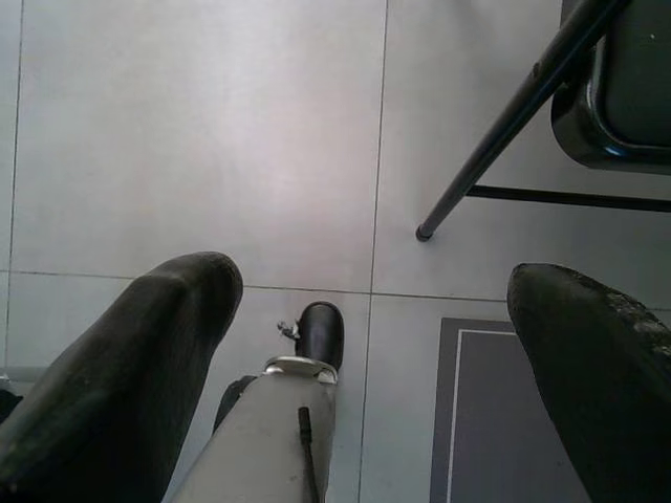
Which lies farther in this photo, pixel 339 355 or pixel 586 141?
pixel 339 355

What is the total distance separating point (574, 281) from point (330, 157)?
593 mm

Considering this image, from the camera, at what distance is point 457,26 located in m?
0.65

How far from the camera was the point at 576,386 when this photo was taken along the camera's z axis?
0.249 feet

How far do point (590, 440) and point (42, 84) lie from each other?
2.725ft

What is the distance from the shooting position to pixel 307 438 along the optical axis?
0.23 meters

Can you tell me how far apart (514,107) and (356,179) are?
1.099ft

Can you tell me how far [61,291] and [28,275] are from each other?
60mm

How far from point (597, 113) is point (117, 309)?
1.005 feet

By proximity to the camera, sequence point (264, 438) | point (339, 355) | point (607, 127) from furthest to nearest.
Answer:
point (339, 355), point (607, 127), point (264, 438)

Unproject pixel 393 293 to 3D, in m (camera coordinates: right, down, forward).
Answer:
(0.089, 0.073, 0.655)

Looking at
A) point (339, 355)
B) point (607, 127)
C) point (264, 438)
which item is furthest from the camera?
point (339, 355)

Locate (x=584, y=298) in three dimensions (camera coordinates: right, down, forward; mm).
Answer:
(44, 9, 75)

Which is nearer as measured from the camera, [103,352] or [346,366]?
[103,352]

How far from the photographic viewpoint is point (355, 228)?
0.65 m

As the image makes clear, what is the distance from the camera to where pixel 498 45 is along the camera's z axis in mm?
649

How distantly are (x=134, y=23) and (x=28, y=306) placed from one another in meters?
0.47

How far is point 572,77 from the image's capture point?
0.29 metres

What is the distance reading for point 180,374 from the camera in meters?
0.07

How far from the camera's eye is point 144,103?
2.168ft

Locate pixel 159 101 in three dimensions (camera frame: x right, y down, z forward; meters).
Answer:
(-0.274, -0.227, 0.660)

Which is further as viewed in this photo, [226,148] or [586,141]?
[226,148]

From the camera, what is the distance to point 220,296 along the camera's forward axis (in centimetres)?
9.3
